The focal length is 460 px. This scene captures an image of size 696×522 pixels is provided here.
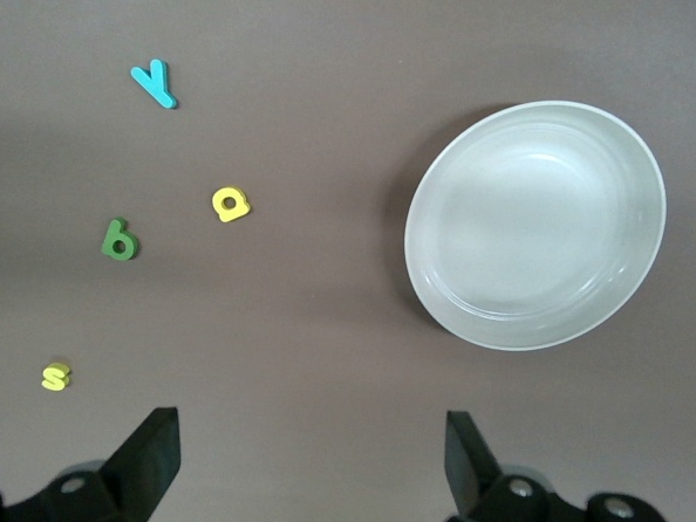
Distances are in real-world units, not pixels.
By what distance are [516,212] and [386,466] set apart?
0.909 ft

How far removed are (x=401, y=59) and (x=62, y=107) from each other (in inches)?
9.93

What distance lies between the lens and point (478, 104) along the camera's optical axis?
1.094ft

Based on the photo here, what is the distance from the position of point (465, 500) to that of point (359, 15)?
11.96 inches

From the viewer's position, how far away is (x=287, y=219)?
1.193 ft

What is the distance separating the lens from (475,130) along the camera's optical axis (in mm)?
316

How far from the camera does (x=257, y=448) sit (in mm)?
443

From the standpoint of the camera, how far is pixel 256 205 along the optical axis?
359 millimetres

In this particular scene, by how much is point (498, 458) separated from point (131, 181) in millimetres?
420

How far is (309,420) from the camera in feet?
1.42

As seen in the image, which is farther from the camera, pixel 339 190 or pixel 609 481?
pixel 609 481

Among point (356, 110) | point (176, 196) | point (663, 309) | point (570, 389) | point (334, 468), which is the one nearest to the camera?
point (356, 110)

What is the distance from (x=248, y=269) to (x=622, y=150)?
30.2cm

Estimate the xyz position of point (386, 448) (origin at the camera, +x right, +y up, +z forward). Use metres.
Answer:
(0.037, -0.184, 0.444)

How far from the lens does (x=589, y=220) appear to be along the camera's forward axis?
361mm

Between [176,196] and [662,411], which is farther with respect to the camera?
[662,411]

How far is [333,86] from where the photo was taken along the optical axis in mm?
328

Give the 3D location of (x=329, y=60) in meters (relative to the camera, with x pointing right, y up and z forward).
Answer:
(-0.013, 0.144, 0.322)

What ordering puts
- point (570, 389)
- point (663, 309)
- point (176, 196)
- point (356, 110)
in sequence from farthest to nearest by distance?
point (570, 389) → point (663, 309) → point (176, 196) → point (356, 110)

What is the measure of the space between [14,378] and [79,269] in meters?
0.14

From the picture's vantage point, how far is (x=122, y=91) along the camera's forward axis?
329 mm

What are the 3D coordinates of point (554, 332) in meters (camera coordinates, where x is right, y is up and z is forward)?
(0.174, -0.060, 0.380)

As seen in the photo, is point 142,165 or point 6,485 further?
point 6,485
